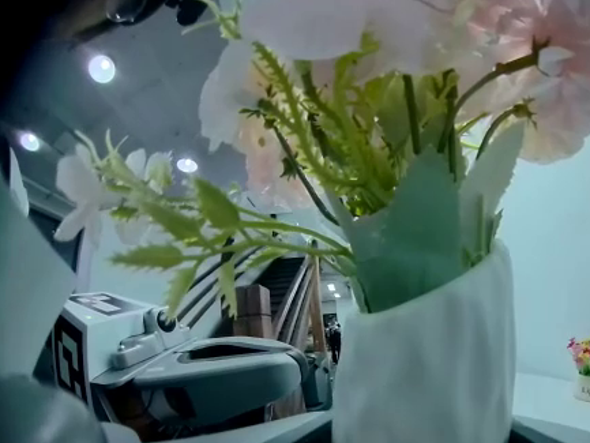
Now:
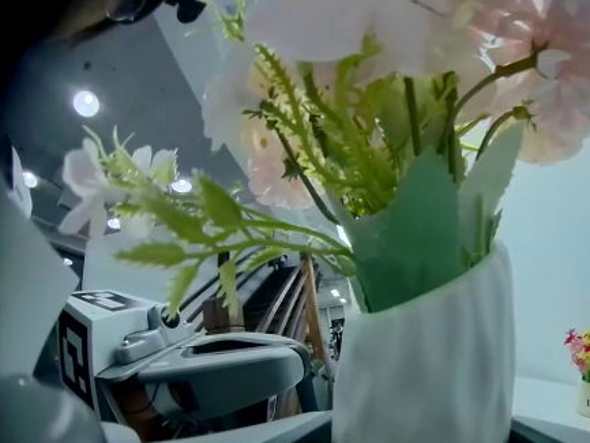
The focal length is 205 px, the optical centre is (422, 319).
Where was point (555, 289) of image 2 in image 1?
[560, 307]
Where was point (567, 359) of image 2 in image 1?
[567, 358]
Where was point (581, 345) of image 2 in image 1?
[579, 349]
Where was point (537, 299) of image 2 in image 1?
[545, 313]
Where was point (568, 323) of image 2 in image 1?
[569, 333]
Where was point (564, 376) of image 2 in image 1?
[563, 374]
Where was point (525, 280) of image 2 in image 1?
[536, 297]
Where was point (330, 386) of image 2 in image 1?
[330, 385]
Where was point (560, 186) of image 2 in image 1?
[573, 229]
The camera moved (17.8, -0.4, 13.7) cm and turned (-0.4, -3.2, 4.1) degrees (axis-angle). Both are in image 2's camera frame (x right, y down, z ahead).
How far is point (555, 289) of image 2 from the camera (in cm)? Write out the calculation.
Same point in image 1: (560, 307)
Lens distortion: too large to triangulate
Depth ≈ 54.1 cm
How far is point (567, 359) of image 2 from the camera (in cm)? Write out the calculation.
Same point in image 1: (567, 358)
Lens distortion: too large to triangulate
Depth ≈ 52.5 cm
